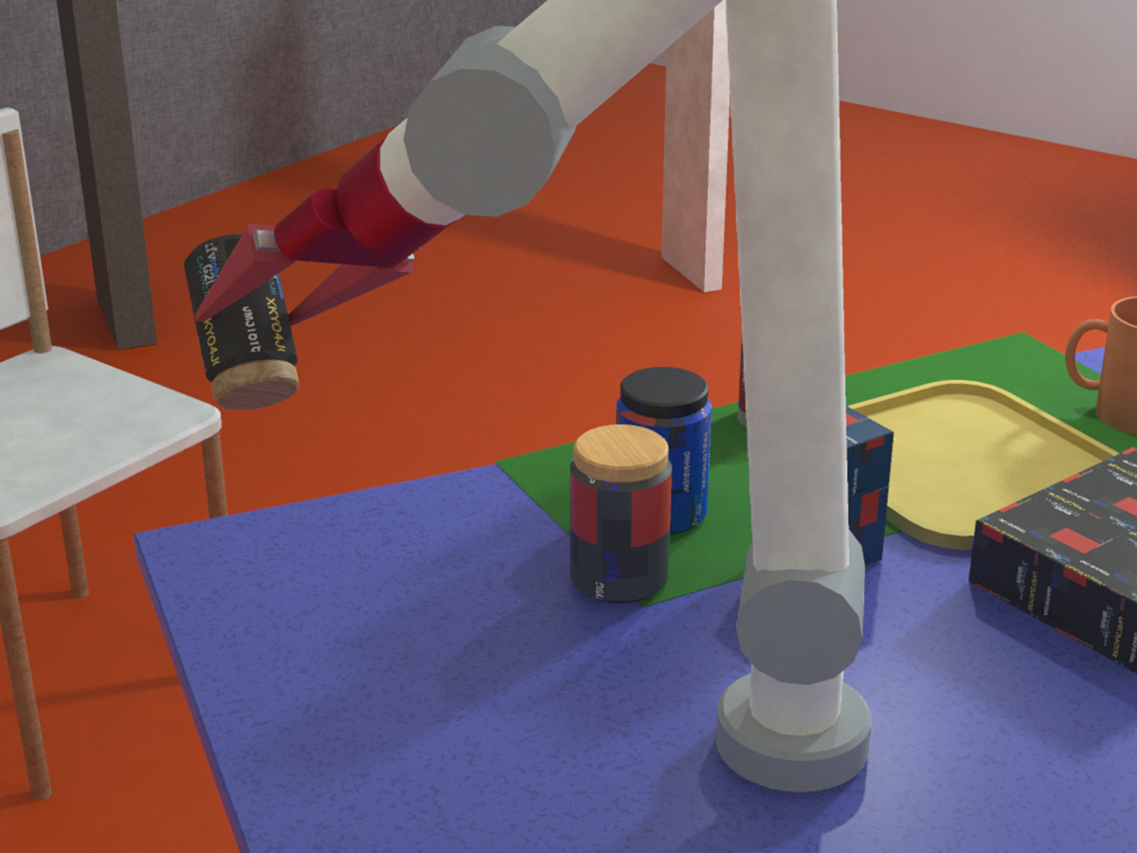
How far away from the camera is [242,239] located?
3.518 feet

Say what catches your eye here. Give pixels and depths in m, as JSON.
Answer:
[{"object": "jar", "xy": [620, 513], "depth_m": 1.385}]

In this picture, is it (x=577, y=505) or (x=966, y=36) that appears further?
(x=966, y=36)

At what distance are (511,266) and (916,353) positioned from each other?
41.12 inches

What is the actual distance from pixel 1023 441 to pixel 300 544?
2.285ft

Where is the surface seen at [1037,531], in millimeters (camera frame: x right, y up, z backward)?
(381, -85, -1417)

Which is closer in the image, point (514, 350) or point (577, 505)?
point (577, 505)

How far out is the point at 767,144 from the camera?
103.0 centimetres

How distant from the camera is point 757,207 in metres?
1.053

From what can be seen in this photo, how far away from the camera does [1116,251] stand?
4.386 meters

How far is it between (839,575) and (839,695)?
0.109m

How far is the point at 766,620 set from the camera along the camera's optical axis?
1.164m

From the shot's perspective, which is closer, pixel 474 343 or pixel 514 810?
pixel 514 810

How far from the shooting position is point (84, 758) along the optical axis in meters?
2.583

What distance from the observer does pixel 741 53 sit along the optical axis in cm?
101.7

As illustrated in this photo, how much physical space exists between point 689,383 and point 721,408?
252 millimetres

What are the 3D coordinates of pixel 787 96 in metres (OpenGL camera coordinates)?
(0.128, 0.192, -1.014)

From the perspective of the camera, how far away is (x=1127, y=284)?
165.10 inches
